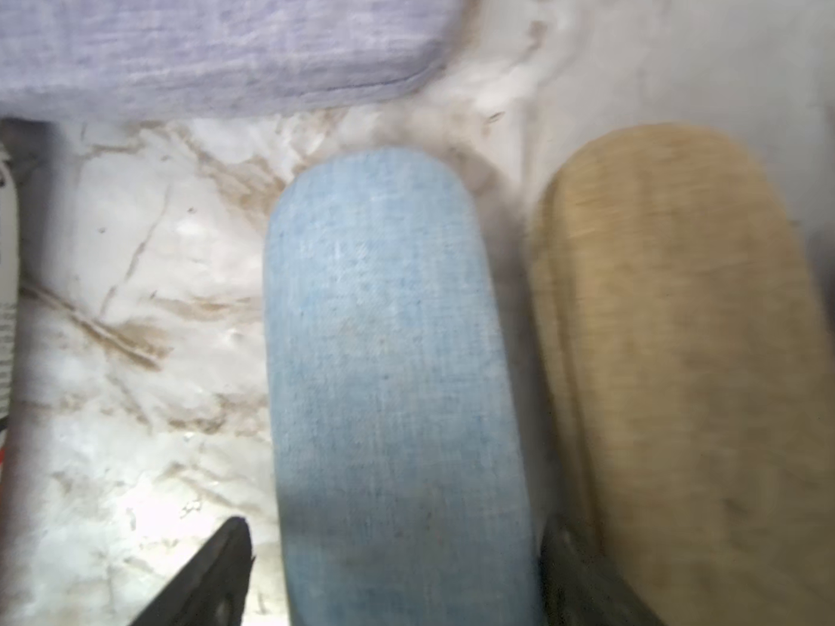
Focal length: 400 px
side offset the blue case seen at (381, 325) ... left 0.4cm
distance camera to the blue case seen at (381, 325) ... 8.9cm
